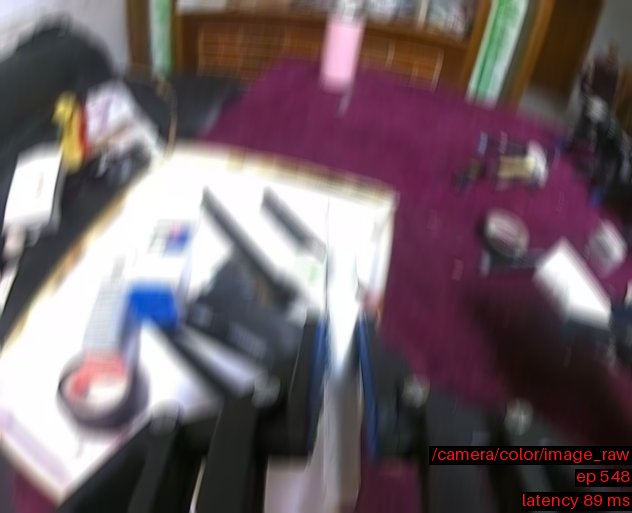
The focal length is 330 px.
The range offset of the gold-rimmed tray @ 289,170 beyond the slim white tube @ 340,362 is 202 millimeters.
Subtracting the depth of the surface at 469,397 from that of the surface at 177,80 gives 866 millimeters.
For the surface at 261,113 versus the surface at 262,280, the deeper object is the surface at 261,113.
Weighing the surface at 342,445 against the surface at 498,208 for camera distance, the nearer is the surface at 342,445.
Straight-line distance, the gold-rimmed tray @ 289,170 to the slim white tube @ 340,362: 237 millimeters.
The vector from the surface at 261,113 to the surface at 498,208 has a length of 367 millimeters.
